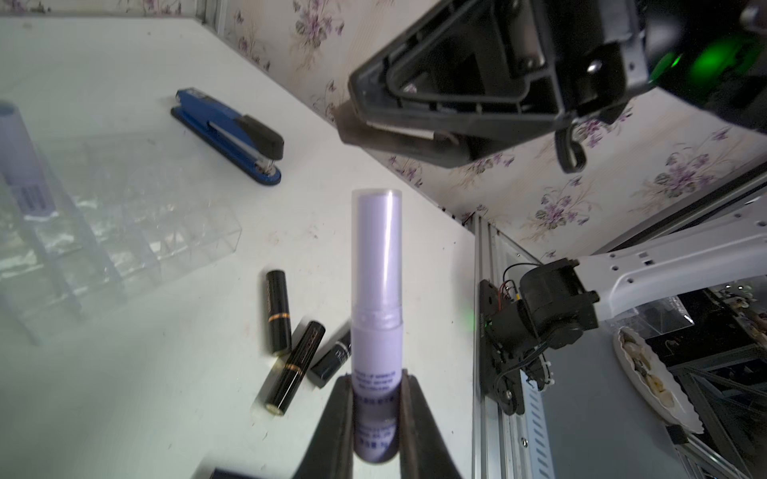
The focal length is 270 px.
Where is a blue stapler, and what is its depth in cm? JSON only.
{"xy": [235, 133], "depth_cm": 34.4}
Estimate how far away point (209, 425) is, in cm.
20.3
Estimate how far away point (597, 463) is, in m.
0.394
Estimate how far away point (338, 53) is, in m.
0.577
